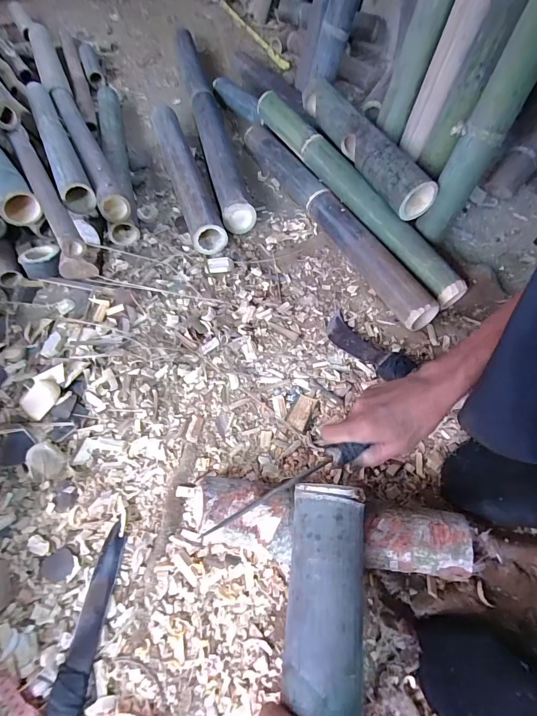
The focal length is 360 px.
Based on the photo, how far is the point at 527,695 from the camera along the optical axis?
345 mm

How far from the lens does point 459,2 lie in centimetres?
64.4

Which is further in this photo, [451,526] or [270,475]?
[270,475]

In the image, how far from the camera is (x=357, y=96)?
1.07 m

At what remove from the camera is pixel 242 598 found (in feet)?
1.46

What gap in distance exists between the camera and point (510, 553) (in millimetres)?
444

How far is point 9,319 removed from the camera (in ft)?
2.24

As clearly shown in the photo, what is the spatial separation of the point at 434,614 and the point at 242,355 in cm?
43.7

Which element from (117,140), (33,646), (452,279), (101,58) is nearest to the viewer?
(33,646)

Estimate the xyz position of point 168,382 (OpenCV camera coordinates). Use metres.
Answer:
(-0.165, 0.041, 0.595)

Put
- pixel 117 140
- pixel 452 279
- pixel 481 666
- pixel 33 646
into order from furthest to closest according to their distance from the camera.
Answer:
pixel 117 140
pixel 452 279
pixel 33 646
pixel 481 666

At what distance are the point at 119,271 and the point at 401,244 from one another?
21.72 inches

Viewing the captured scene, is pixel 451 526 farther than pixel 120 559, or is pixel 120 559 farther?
pixel 120 559

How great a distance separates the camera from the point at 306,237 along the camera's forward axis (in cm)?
76.3

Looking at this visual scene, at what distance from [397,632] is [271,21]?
6.026 ft

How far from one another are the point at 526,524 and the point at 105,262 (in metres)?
0.83

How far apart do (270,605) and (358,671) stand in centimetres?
13.7

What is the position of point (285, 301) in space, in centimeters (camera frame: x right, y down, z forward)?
(3.2, -10.5, 67.6)

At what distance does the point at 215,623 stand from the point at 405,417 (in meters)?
0.33

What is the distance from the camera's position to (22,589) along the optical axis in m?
0.46

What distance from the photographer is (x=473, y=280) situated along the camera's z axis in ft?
2.17

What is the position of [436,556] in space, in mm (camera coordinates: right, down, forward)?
(189, 223, 406)

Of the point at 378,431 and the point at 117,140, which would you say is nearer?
the point at 378,431
